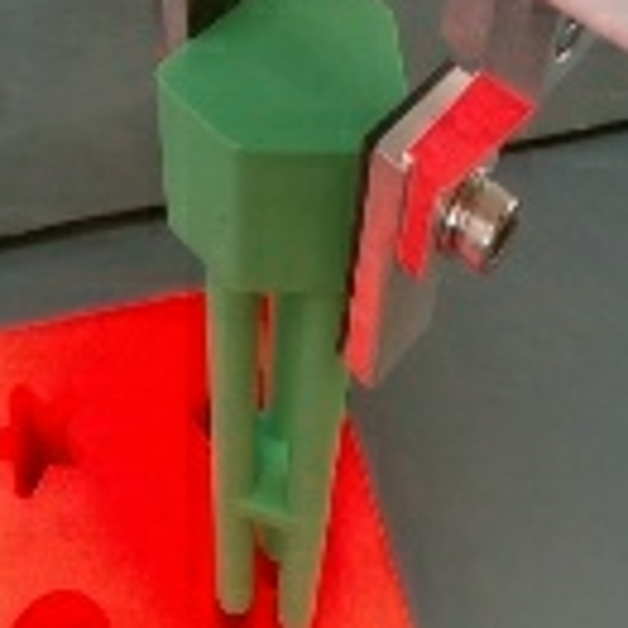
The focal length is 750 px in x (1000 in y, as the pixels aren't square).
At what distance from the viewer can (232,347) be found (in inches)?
6.05

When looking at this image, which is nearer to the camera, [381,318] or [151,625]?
[381,318]

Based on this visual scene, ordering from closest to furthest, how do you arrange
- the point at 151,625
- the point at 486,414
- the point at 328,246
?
1. the point at 328,246
2. the point at 151,625
3. the point at 486,414

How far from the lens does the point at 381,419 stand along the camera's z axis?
0.345 m

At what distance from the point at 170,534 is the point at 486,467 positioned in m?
0.154

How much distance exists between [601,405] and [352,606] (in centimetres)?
17.6

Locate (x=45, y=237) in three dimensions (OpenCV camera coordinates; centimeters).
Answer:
(-13.8, -3.0, 38.1)

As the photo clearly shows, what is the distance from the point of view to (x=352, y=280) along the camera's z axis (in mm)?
134

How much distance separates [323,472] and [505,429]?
19.9 cm

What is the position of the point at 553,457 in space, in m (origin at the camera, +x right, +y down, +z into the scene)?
(0.107, 0.049, 0.345)

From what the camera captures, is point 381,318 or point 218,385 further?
point 218,385

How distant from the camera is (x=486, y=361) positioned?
1.212ft

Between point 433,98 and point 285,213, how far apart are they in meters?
0.029

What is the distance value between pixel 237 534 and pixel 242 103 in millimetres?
91

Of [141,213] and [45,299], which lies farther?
[141,213]

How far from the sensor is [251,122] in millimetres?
127

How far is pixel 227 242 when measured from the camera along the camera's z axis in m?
0.136

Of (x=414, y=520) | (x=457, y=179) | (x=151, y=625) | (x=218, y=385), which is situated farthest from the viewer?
(x=414, y=520)

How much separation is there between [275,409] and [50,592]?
4.12 inches

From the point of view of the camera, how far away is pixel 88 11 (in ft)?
1.219

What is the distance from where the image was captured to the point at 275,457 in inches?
7.15

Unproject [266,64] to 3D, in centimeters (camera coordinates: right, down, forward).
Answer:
(-0.8, -3.2, 13.2)

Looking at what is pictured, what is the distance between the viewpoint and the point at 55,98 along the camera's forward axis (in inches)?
14.59
